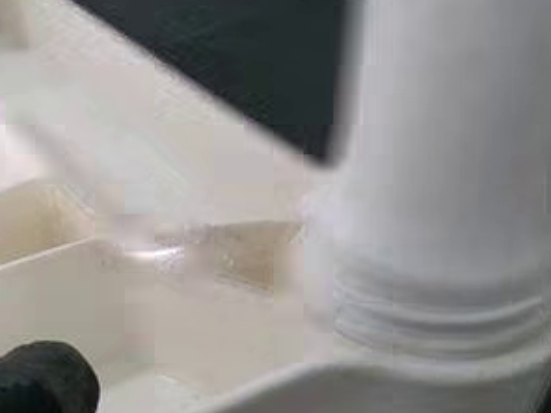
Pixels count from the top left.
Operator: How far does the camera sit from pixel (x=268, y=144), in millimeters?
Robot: 206 millimeters
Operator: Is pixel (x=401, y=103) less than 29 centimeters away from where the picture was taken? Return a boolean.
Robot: true
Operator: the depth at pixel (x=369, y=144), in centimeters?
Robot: 12.8 centimeters
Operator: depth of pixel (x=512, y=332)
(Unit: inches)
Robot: 5.2 inches
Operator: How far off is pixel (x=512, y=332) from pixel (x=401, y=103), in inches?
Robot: 1.8 inches
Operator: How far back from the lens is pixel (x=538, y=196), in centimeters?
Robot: 12.9 centimeters
